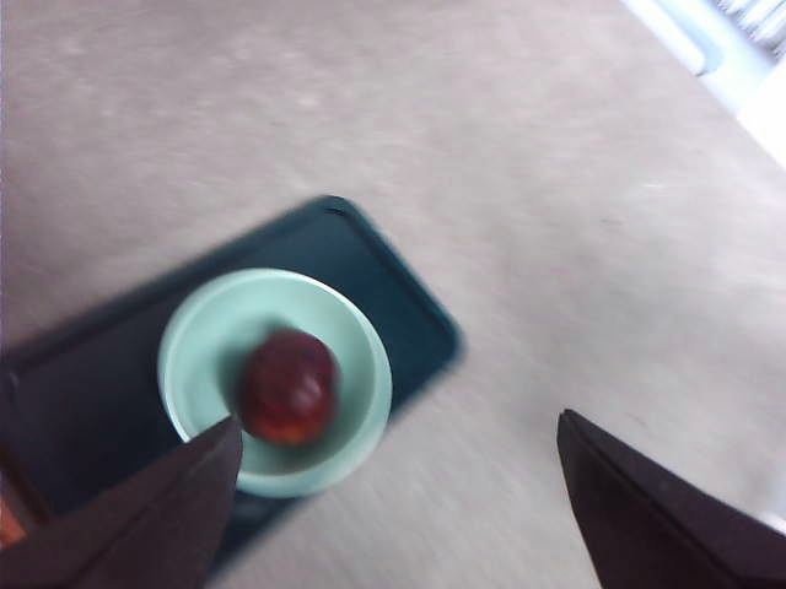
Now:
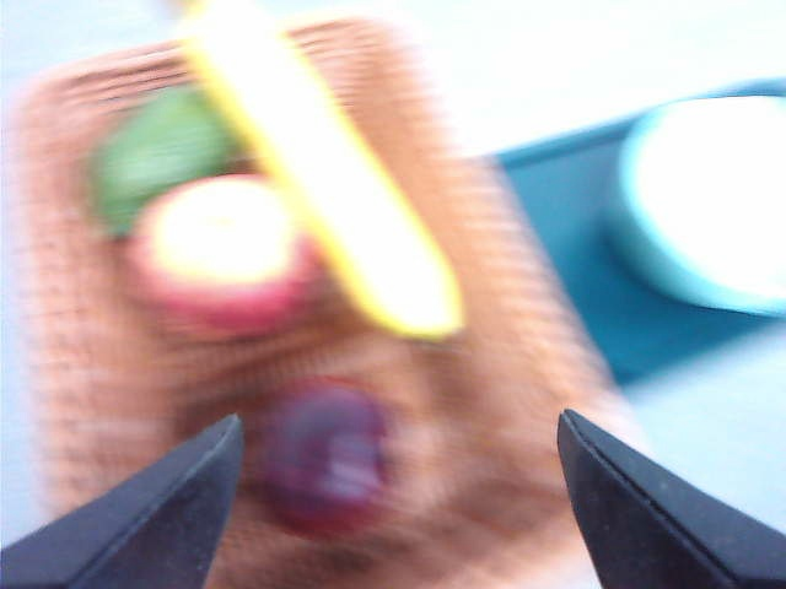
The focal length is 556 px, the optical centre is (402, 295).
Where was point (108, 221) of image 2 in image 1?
out of view
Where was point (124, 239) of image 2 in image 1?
out of view
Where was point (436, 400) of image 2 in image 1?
out of view
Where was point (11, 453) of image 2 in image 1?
out of view
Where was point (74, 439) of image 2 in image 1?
out of view
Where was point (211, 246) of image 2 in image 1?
out of view
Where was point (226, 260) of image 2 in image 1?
out of view
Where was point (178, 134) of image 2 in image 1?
out of view
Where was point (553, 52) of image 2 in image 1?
[130, 187]
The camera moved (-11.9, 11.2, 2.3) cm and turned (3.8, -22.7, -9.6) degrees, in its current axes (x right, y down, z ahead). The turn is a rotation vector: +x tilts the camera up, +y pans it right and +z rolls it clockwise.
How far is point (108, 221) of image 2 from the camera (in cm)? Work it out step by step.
Same point in image 1: out of view, so can't triangulate
Depth by eye ≈ 25.9 cm
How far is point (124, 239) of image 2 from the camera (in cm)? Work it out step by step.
Same point in image 1: out of view, so can't triangulate
Depth by eye ≈ 26.8 cm
